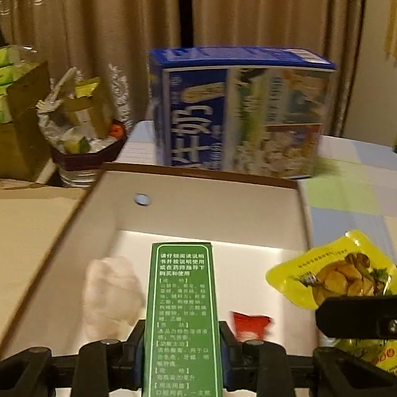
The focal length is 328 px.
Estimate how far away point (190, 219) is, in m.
0.42
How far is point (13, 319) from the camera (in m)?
0.23
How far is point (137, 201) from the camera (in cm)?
41.7
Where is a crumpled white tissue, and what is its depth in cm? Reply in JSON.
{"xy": [111, 295], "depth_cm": 31.5}
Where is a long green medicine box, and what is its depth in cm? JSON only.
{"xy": [184, 321], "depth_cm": 11.9}
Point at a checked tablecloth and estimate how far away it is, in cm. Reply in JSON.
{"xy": [390, 198], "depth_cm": 51.6}
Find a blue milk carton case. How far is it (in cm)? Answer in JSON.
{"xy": [236, 114], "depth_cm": 42.8}
